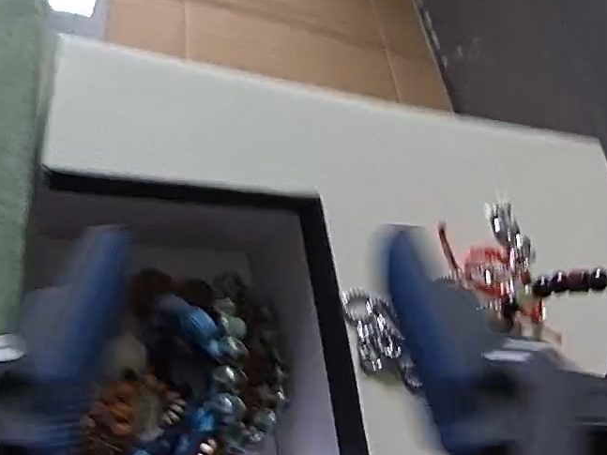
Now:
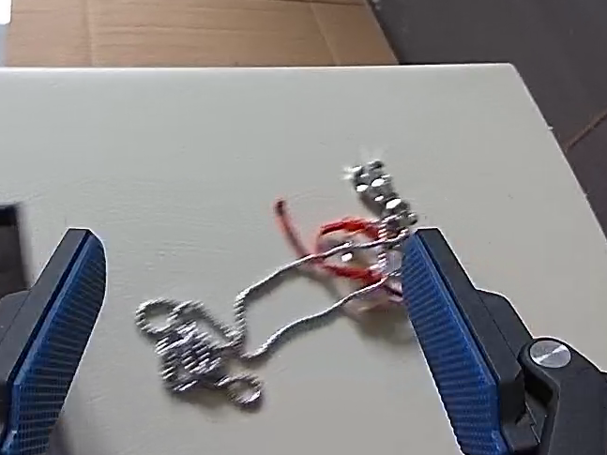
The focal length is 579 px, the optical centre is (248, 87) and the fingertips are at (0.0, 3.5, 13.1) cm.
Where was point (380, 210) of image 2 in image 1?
[509, 243]
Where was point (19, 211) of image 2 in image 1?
[321, 201]
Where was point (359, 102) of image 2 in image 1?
[474, 149]
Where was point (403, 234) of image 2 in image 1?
[525, 265]
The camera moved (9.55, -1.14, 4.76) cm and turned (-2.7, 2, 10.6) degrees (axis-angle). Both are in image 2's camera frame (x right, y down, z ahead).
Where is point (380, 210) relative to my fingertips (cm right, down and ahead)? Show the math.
Match in image 1: (509, 243)
Lens distortion: too large to triangulate
Estimated depth ≈ 28.8 cm
Right of the camera ≈ 6.8 cm
Down from the camera ≈ 6.3 cm
Offset = (right, down, depth) − fingertips = (6.8, 6.3, 28.8) − (0.0, 3.5, 13.1) = (6.8, 2.8, 15.7) cm
Between the fingers? no
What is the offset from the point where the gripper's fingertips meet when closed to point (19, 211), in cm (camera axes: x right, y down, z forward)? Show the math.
Match in image 1: (321, 201)
Lens distortion: large, but it mostly cancels out here
With the camera's turn undone = (321, 201) rotated by (2.7, -2, -10.6) degrees = (317, 159)
Shift in x = 317 − 19 = 298 px
Pixels from centre = 317 − 248 = 69 px
Depth = (focal length × move right − pixels from centre × move ahead) ÷ shift = (579 × 9.55 − 69 × 4.76) ÷ 298 = (5529.45 − 328.44) ÷ 298 = 5201.01 ÷ 298 = 17.5 cm
Right of the camera ≈ -7.4 cm
Down from the camera ≈ 4.0 cm
Offset = (right, down, depth) − fingertips = (-7.4, 4.0, 17.5) − (0.0, 3.5, 13.1) = (-7.4, 0.5, 4.4) cm
Between the fingers? no
